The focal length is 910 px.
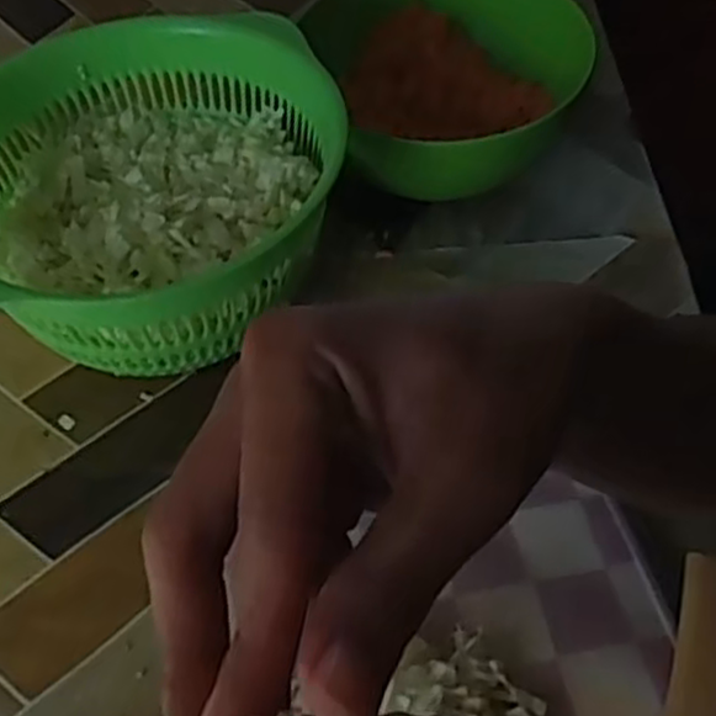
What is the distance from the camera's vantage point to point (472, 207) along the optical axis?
583 mm

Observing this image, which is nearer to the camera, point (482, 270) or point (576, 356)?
point (576, 356)

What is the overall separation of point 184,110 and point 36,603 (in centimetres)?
30.2

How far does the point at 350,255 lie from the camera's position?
1.884ft

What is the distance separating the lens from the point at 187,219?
0.47 meters

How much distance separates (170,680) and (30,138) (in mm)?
417

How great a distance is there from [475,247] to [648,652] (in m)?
0.27

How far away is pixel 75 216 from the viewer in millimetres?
505

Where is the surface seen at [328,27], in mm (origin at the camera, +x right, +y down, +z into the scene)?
(-19, -212, 579)

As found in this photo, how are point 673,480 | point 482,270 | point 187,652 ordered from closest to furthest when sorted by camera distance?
1. point 187,652
2. point 673,480
3. point 482,270

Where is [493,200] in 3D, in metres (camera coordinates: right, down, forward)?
(0.087, -0.102, 0.586)

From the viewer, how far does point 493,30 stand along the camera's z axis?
2.029 feet

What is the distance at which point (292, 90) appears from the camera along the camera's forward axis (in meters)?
0.51

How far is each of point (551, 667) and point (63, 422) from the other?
0.29m

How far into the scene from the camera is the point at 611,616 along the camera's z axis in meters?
0.42

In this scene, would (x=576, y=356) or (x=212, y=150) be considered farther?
(x=212, y=150)

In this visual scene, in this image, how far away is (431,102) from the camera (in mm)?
607

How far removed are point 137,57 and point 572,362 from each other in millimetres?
402

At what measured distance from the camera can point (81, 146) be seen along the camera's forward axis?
53.9cm

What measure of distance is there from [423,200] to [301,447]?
41.0 cm

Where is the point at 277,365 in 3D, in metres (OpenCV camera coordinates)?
(-0.017, 0.002, 0.199)

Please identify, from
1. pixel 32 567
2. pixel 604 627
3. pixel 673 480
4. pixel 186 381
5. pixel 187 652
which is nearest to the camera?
pixel 187 652

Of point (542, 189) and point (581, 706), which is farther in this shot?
point (542, 189)
